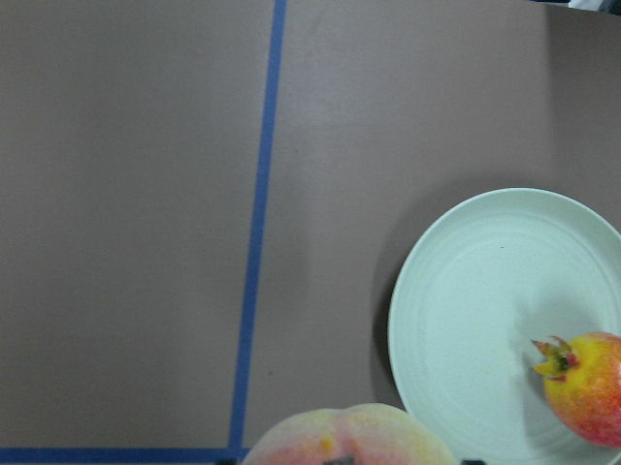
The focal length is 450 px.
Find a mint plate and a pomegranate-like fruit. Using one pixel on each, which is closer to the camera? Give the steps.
Mint plate: at (475, 320), depth ≈ 35.5 cm
Pomegranate-like fruit: at (586, 387), depth ≈ 31.5 cm
Depths: 31.5 < 35.5
Closer: pomegranate-like fruit
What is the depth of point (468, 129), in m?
0.39
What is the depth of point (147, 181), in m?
0.34
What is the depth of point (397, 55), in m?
0.39
